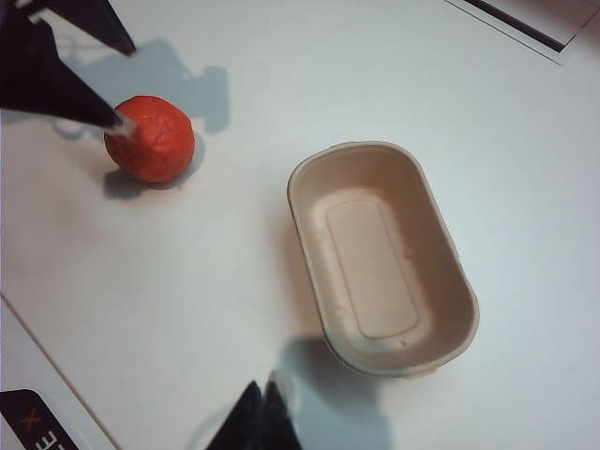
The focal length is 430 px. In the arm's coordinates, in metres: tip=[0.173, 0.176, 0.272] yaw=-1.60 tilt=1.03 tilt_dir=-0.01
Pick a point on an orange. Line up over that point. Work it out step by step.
Orange: at (151, 138)
Spot straight below the gripper: (303, 431)
Offset right in the image ≈ -0.128 m
Offset up in the image ≈ 0.212 m
Image right, in the arm's axes = (cos(yaw), sin(yaw)) = (cos(-1.60), sin(-1.60)) = (-0.029, -1.000)
Image up, in the arm's axes = (-sin(yaw), cos(yaw)) = (1.000, -0.029)
Move = offset right × image right + offset up × image up = -0.128 × (-0.029, -1.000) + 0.212 × (1.000, -0.029) = (0.216, 0.122) m
Target = tip + move = (0.173, 0.176) + (0.216, 0.122) = (0.389, 0.298) m
Length of the move = √(0.216² + 0.122²) = 0.248 m
Already lined up (within 0.02 m)? 0.248 ≥ 0.02, so no
